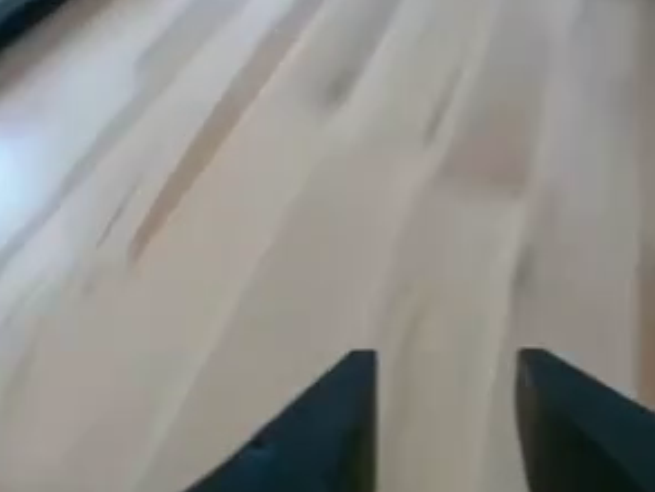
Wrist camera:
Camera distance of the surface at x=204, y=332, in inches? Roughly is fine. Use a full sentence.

From the viewpoint of this photo, the surface at x=204, y=332 is 10 inches away.

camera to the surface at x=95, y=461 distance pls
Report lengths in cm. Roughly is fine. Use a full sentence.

The surface at x=95, y=461 has a depth from the camera of 21 centimeters.

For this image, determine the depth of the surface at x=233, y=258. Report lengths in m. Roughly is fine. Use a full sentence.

The camera sees the surface at x=233, y=258 at a depth of 0.27 meters.

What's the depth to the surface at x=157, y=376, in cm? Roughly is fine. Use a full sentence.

The camera is separated from the surface at x=157, y=376 by 23 centimeters.

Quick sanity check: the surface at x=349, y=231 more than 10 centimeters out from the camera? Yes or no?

Yes

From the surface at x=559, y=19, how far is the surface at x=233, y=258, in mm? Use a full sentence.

The distance of the surface at x=559, y=19 from the surface at x=233, y=258 is about 257 millimeters.

